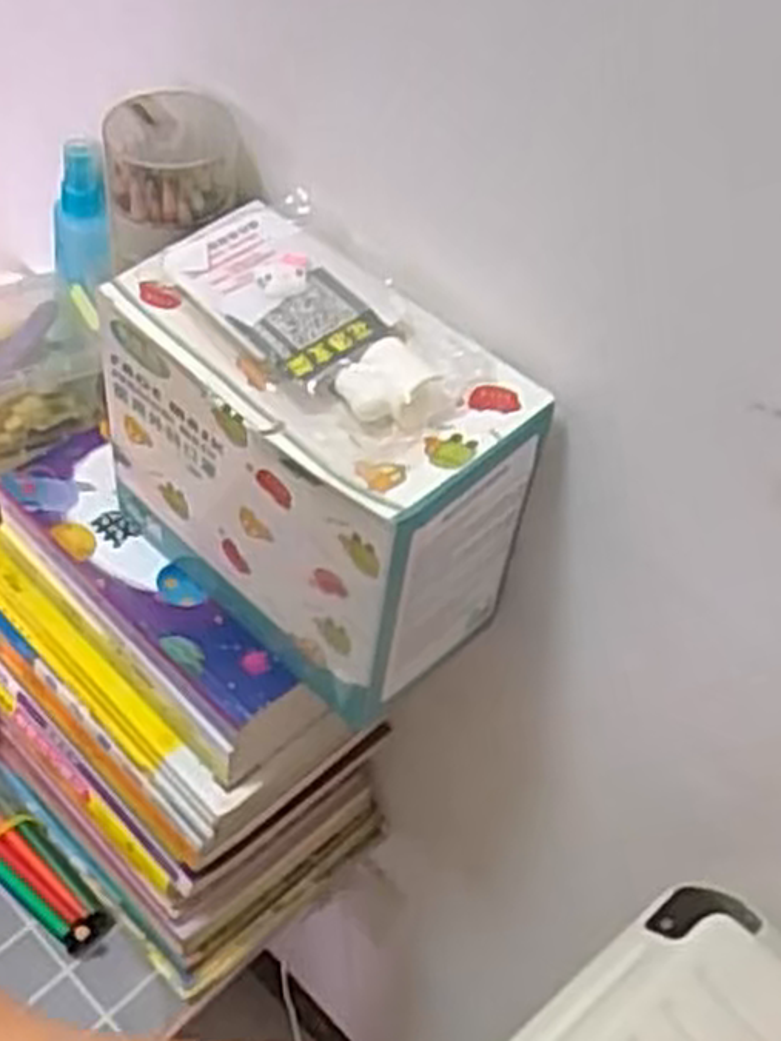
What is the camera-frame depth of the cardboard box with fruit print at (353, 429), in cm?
57.1
